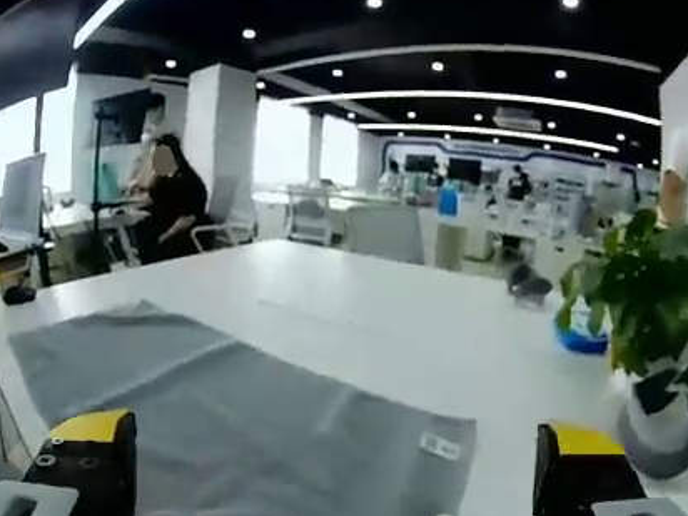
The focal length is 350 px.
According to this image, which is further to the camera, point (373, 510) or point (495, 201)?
point (495, 201)

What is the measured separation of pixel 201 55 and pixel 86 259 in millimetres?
3085

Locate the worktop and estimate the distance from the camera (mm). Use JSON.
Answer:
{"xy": [451, 339], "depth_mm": 645}

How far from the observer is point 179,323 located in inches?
24.11

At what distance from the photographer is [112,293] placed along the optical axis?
0.72m

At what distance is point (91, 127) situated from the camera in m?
1.73

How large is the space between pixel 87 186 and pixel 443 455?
14.853 feet

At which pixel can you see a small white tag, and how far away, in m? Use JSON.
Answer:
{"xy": [441, 446], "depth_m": 0.352}

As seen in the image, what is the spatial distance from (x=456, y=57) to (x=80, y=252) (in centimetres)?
427.8

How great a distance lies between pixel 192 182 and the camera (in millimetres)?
2280

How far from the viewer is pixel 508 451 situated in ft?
1.10

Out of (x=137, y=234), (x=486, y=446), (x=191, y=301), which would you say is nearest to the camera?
(x=486, y=446)

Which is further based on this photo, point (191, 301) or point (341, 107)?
point (341, 107)

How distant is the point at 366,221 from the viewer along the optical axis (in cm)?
189.3

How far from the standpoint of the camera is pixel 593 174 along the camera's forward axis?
15.472 ft

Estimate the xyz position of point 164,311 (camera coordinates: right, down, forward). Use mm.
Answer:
(-368, 111, 654)

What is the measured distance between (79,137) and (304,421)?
178.37 inches

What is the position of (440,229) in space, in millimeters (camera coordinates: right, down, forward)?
(859, -251, 3074)

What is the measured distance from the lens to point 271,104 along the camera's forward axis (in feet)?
16.41
